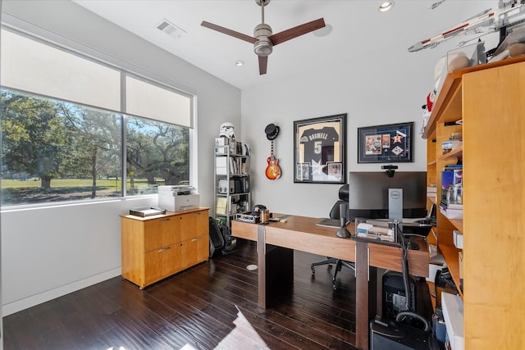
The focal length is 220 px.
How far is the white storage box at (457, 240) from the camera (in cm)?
123.7
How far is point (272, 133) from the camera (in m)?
4.176
